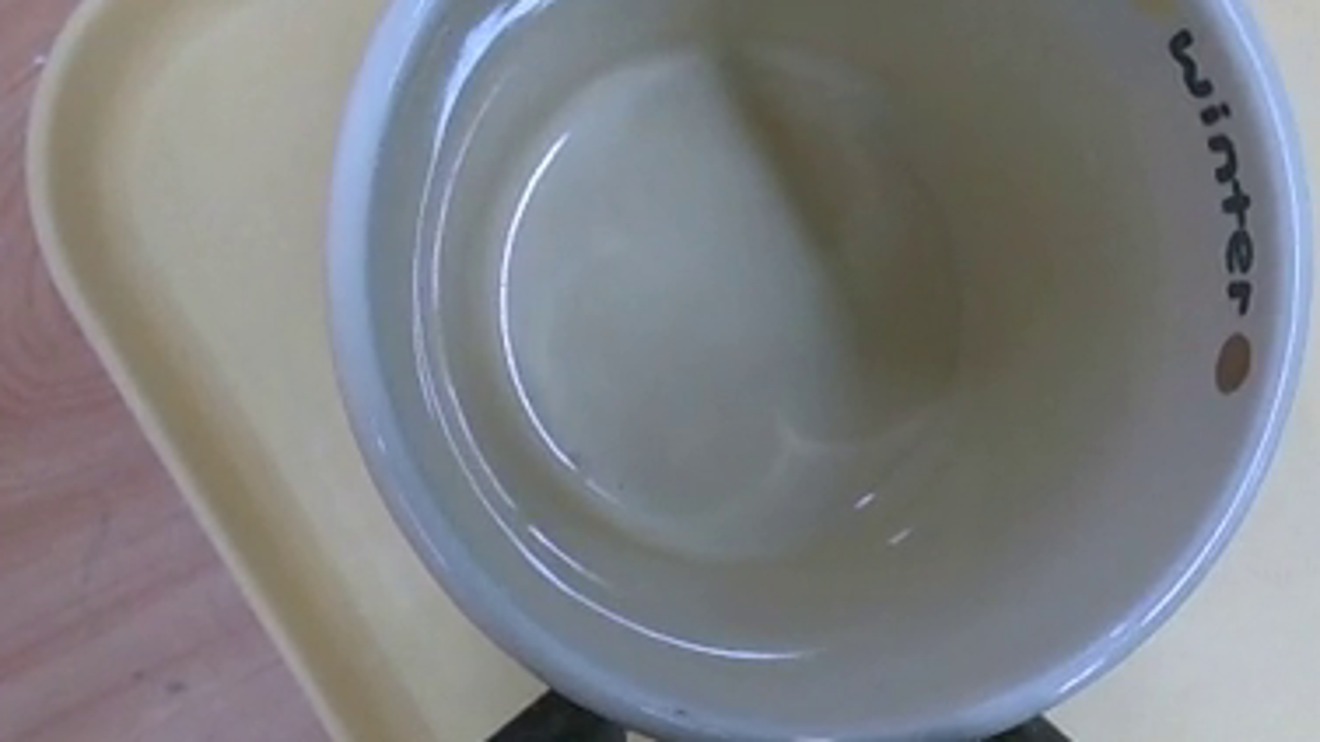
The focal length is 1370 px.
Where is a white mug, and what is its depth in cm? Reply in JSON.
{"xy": [824, 222], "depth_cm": 17.8}
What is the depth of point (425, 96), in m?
0.112
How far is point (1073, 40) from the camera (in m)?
0.128
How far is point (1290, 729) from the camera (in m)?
0.223
